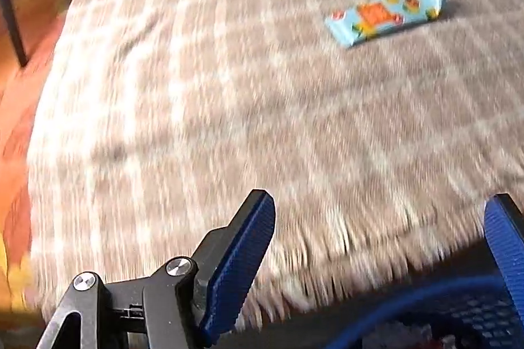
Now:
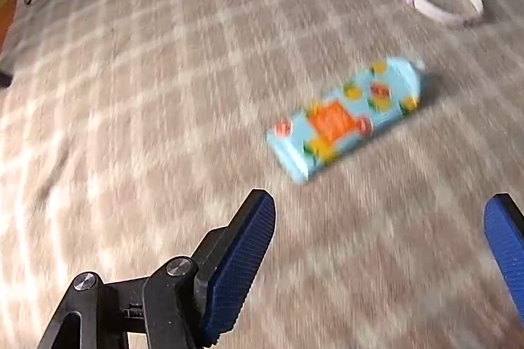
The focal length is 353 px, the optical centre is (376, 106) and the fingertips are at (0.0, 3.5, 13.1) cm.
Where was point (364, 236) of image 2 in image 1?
[388, 87]
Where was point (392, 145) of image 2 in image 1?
[417, 35]
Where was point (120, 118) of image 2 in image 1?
[207, 2]
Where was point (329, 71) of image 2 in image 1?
out of view
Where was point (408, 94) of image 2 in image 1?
[433, 6]
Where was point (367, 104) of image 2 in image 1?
[402, 7]
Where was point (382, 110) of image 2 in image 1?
[412, 13]
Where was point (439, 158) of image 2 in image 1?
[452, 50]
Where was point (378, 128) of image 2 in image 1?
[408, 23]
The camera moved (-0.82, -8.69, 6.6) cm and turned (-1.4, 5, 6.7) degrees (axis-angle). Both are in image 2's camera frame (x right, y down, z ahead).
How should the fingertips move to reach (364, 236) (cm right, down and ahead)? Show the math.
Same point in image 1: (388, 87)
Lens distortion: small
Without the rotation = (388, 87) rotated by (1.4, -5, -6.7) degrees = (354, 79)
Disparity in y = 79 − 236 = -157 px
Pixels from centre = 79 − 106 = -27 px
Depth = (focal length × move down − pixels from centre × move ahead) ÷ disparity = (353 × (-8.69) − (-27) × 6.6) ÷ (-157) = (-3067.57 − (-178.2)) ÷ (-157) = -2889.37 ÷ (-157) = 18.4 cm
Right of the camera ≈ -0.7 cm
Down from the camera ≈ 7.1 cm
Offset = (right, down, depth) − fingertips = (-0.7, 7.1, 18.4) − (0.0, 3.5, 13.1) = (-0.7, 3.6, 5.3) cm
Between the fingers? no
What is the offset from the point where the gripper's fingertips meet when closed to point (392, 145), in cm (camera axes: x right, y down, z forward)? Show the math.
Same point in image 1: (417, 35)
Lens distortion: small
Without the rotation = (417, 35) rotated by (1.4, -5, -6.7) degrees = (377, 24)
Disparity in y = 24 − 145 = -121 px
Pixels from centre = 24 − 106 = -82 px
Depth = (focal length × move down − pixels from centre × move ahead) ÷ disparity = (353 × (-8.69) − (-82) × 6.6) ÷ (-121) = (-3067.57 − (-541.2)) ÷ (-121) = -2526.37 ÷ (-121) = 20.9 cm
Right of the camera = (x − centre x) × depth ÷ focal length = (392 − 376) × 20.9 ÷ 353 = 0.9 cm
Down from the camera = (y − centre y) × depth ÷ focal length = (145 − 106) × 20.9 ÷ 353 = 2.3 cm
Offset = (right, down, depth) − fingertips = (0.9, 2.3, 20.9) − (0.0, 3.5, 13.1) = (0.9, -1.2, 7.8) cm
Between the fingers? no
